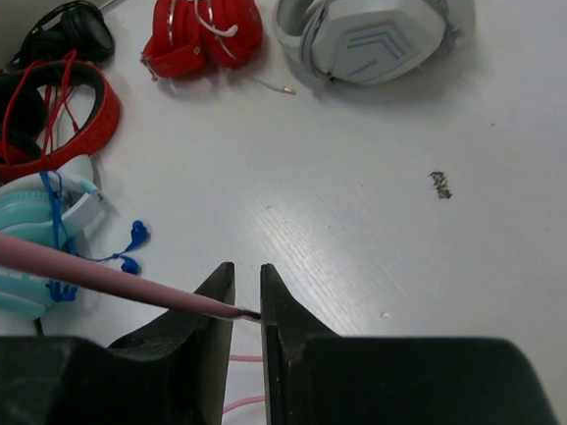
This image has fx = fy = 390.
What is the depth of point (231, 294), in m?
0.137
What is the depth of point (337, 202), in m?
0.347
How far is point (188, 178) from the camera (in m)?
0.409
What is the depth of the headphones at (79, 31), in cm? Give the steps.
Physical span ≈ 10.3 cm
Edges: (27, 35), (108, 29)
Apparent span = √((108 − 27)² + (35 − 29)²) = 81 px
Distance = focal length × physical span ÷ apparent span = 390 × 10.3 ÷ 81 = 49.6 cm
